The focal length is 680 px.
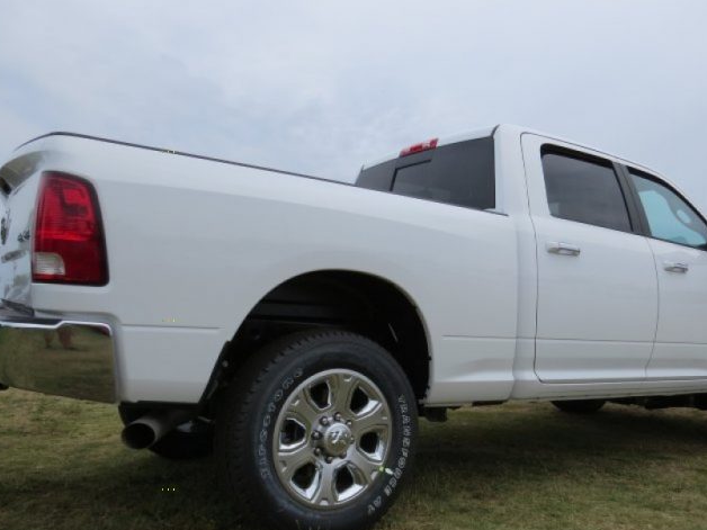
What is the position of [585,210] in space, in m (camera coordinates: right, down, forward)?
(1.33, -0.31, 3.83)

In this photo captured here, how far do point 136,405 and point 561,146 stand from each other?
8.67ft

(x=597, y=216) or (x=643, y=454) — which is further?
(x=643, y=454)

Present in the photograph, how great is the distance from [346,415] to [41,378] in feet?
3.62

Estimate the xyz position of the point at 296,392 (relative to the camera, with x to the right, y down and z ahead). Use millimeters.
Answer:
(-213, 480, 2585)

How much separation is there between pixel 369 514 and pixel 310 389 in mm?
550

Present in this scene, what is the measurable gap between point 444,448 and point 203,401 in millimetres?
2472

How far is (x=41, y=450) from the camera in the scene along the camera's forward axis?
14.2ft

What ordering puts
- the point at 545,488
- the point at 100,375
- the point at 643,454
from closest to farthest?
the point at 100,375
the point at 545,488
the point at 643,454

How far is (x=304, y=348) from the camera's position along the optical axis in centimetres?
264

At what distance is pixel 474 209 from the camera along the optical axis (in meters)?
3.24

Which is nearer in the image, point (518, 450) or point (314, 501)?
point (314, 501)

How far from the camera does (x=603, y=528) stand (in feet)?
9.63

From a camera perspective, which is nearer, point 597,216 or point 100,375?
point 100,375

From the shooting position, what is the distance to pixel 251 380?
254 cm

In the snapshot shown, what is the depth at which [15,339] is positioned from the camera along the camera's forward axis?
7.77 feet

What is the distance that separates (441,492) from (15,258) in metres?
2.25

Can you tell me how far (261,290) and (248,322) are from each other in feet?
0.93

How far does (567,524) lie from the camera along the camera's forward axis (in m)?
2.97

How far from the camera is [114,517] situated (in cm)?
300

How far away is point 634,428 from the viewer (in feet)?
18.7

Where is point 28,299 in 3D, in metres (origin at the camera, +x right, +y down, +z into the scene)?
(-1.10, 0.12, 2.38)

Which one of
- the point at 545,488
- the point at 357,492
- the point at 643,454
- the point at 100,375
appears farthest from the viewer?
the point at 643,454
